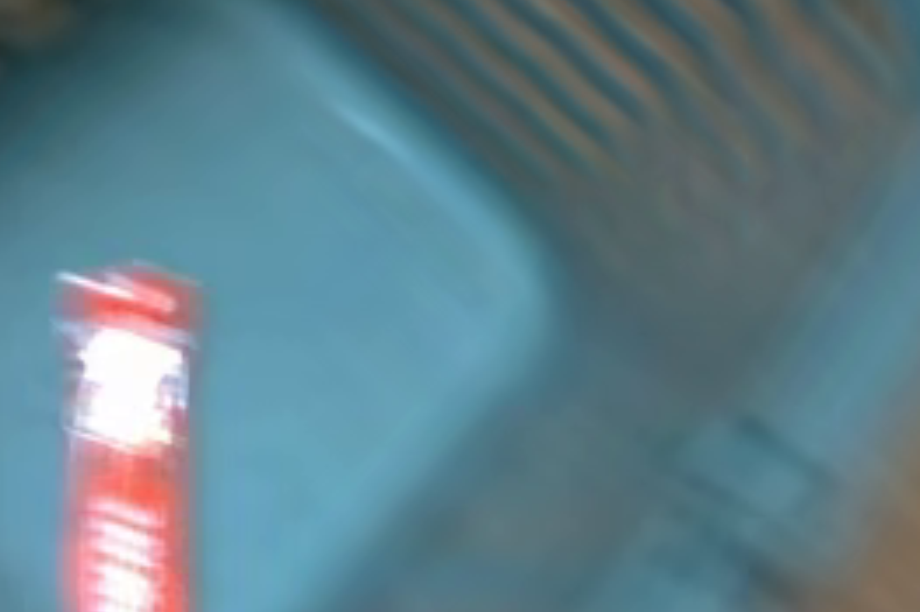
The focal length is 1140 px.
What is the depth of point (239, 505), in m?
0.390
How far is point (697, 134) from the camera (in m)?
0.354
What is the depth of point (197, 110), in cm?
44.3
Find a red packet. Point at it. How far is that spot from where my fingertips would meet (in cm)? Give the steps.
Where the fingertips would meet: at (515, 545), depth ≈ 9.5 cm
Red packet: at (124, 309), depth ≈ 40.6 cm
Forward = object depth - fingertip depth = 40.6 - 9.5 = 31.1 cm
Right of the fingertips ≈ -14.3 cm
Down from the fingertips ≈ 2.6 cm
Total distance = √(forward² + right² + down²) = √(31.1² + (-14.3)² + 2.6²) = 34.3 cm
